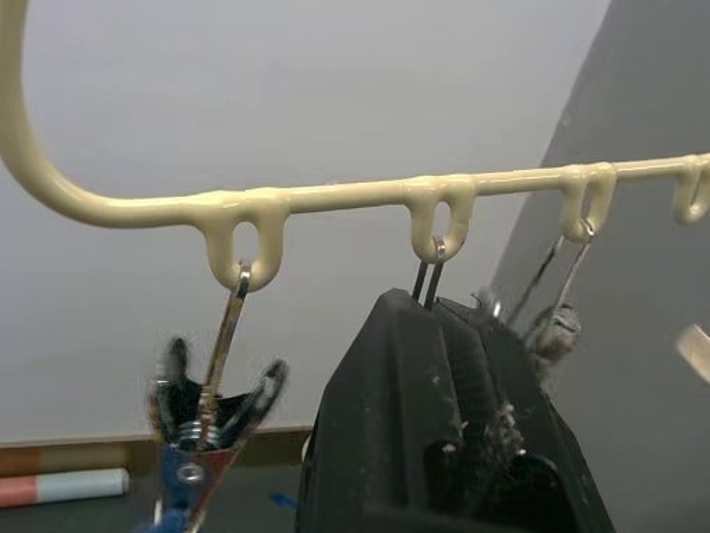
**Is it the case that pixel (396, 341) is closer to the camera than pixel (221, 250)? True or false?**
True.

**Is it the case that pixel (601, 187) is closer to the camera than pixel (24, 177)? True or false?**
False.

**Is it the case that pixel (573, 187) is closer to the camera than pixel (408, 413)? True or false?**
False.

